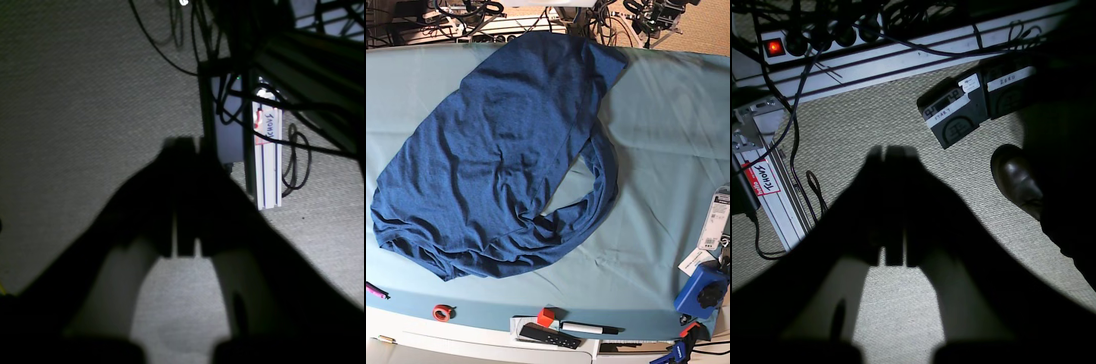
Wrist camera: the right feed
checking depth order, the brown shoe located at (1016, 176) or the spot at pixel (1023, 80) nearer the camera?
The spot at pixel (1023, 80).
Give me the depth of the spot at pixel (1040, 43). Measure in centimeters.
52.7 cm.
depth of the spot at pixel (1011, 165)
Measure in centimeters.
66.6 cm.
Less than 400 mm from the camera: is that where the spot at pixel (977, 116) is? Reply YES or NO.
NO.
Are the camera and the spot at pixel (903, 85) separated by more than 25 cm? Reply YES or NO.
YES.
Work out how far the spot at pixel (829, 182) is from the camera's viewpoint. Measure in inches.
26.1 in.
